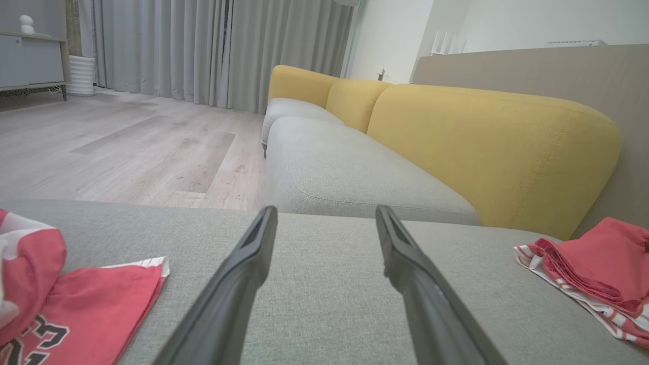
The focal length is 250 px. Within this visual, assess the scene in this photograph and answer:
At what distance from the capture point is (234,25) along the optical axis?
2909mm

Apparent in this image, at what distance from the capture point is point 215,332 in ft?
0.19

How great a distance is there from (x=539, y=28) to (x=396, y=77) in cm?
92.9

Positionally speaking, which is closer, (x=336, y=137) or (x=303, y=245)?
(x=303, y=245)

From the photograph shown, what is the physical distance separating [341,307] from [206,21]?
3622 millimetres

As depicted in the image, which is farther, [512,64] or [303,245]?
[512,64]

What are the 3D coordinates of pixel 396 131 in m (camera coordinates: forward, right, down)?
(1.269, 0.367, -0.319)

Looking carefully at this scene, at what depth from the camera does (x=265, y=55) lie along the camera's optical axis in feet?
10.20

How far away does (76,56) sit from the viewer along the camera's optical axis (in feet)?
7.12

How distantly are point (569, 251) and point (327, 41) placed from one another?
11.637 feet

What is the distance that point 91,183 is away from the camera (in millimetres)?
983

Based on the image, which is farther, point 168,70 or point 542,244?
point 168,70

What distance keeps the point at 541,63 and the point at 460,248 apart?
39.92 inches

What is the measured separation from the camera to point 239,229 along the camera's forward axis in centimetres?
30.5

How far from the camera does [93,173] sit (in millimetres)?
1056

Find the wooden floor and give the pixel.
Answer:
(127, 147)

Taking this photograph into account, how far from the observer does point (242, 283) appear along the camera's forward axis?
7.1 cm

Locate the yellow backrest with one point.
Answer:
[486,147]

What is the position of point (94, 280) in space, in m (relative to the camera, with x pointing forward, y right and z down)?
(0.176, -0.170, 0.064)
